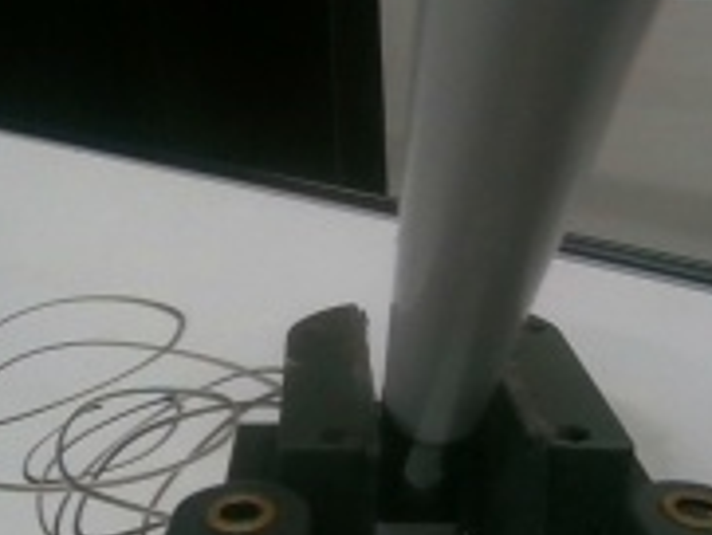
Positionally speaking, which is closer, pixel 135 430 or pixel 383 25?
pixel 135 430

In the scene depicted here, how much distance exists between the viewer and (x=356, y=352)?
0.313 feet

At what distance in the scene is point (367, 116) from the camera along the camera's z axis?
4.716 feet

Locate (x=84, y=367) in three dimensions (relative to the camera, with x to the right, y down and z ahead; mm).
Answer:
(-51, 19, 160)

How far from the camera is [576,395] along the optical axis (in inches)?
3.27

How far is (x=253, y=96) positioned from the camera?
132.8cm

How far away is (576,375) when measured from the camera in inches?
3.45

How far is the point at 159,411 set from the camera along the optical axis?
0.147 m

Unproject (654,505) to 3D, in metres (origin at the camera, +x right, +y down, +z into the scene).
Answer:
(0.025, 0.020, 0.071)

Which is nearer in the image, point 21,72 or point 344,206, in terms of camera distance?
point 344,206

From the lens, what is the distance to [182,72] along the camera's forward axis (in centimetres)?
131.1

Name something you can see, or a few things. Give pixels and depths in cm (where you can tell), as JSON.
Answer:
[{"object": "scribble", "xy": [76, 422], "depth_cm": 15.4}, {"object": "grey marker", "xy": [513, 112]}]

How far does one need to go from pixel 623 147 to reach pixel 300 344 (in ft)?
4.859

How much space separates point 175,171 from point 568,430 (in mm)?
116

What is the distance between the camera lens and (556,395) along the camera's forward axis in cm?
8.3

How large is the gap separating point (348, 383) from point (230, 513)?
22 millimetres

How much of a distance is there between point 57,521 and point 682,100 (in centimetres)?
142.0

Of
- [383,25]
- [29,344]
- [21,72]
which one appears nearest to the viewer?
[29,344]
